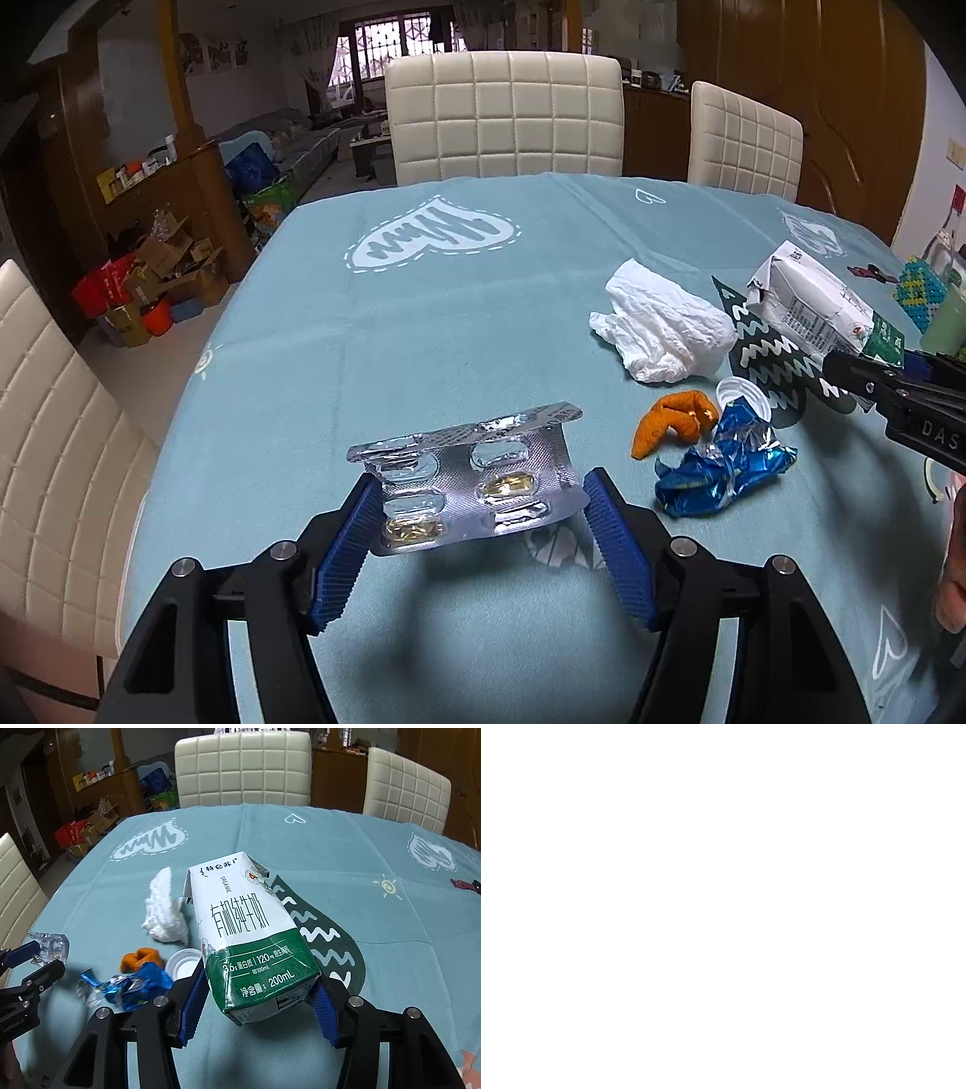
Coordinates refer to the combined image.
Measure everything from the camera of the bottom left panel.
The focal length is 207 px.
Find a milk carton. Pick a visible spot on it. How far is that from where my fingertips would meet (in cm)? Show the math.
Where the fingertips would meet: pixel (259, 969), depth ≈ 12.9 cm
Milk carton: pixel (248, 931), depth ≈ 9.7 cm
Forward = object depth − fingertip depth = 9.7 − 12.9 = -3.2 cm
Right of the fingertips ≈ -0.6 cm
Down from the fingertips ≈ -2.7 cm
Distance = √(forward² + right² + down²) = √((-3.2)² + (-0.6)² + (-2.7)²) = 4.2 cm
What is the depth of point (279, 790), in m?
0.51
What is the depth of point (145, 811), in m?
1.87
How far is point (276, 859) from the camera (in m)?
0.29
